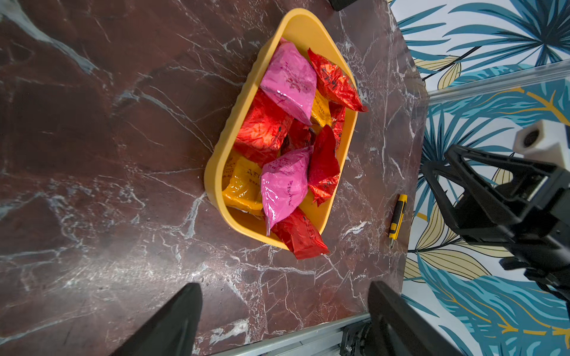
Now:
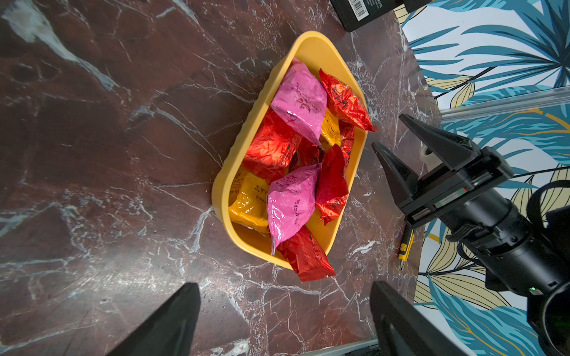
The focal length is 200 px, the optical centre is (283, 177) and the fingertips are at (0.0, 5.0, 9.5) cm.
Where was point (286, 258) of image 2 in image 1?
[281, 238]
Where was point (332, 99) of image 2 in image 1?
[321, 79]
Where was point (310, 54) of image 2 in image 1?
[299, 33]
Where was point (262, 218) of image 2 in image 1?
[256, 201]
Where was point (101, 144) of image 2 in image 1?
[84, 131]
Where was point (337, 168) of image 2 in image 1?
[328, 149]
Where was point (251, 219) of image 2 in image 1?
[245, 203]
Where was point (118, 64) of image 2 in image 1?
[96, 45]
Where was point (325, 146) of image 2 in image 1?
[316, 128]
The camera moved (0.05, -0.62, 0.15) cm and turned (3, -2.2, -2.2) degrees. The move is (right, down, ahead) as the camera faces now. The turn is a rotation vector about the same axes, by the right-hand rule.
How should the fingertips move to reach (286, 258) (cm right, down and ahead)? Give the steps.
In image 1: (281, 238)
Lens distortion: small
Corrected for the turn = (281, 238) rotated by (-3, 2.2, 2.2) degrees = (286, 250)
Disparity in y = 250 - 258 = -8 px, too small to triangulate
Depth by eye: about 20.7 cm
Right of the camera: about 0.3 cm
Down from the camera: about 7.8 cm
From the fingertips = (right, down, depth) - fingertips = (0.3, 7.8, 20.7) - (0.0, 5.0, 9.5) = (0.3, 2.8, 11.2) cm
Is that point where the fingertips would close? no
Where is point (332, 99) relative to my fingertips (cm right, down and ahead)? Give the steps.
In image 1: (321, 79)
Lens distortion: small
Corrected for the turn = (321, 79) rotated by (-3, 2.2, 2.2) degrees = (332, 93)
Disparity in y = 93 - 99 = -6 px, too small to triangulate
Depth by eye: about 24.4 cm
Right of the camera: about 5.9 cm
Down from the camera: about -9.0 cm
From the fingertips = (right, down, depth) - fingertips = (5.9, -9.0, 24.4) - (0.0, 5.0, 9.5) = (5.9, -14.0, 14.9) cm
Is that point where the fingertips would close? no
